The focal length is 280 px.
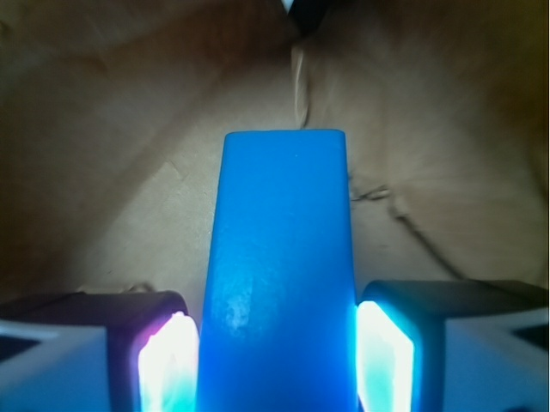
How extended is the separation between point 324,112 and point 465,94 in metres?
0.064

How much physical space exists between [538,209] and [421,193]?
55 millimetres

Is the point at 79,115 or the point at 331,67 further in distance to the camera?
the point at 331,67

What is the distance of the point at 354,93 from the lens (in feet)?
0.418

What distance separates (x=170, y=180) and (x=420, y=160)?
11.3 cm

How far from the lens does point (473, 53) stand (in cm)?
11.0

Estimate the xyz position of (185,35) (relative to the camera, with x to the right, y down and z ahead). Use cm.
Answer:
(-3.1, -7.2, 11.3)

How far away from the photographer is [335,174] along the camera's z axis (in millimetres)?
89

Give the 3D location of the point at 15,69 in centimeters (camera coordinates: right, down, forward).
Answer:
(-7.7, -4.4, 8.0)

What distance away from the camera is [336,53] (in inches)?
5.15

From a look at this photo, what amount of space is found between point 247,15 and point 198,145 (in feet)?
0.207

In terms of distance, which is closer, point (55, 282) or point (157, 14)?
point (157, 14)

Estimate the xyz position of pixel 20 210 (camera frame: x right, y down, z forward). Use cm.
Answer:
(-9.5, 0.0, 10.5)

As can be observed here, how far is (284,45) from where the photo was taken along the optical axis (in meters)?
0.136

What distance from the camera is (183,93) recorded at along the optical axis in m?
0.128

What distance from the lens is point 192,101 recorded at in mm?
131

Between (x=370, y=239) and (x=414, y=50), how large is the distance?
0.087 metres

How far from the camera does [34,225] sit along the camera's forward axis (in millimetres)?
111

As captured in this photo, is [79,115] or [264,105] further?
[264,105]

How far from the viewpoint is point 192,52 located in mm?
122

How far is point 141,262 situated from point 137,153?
0.160ft
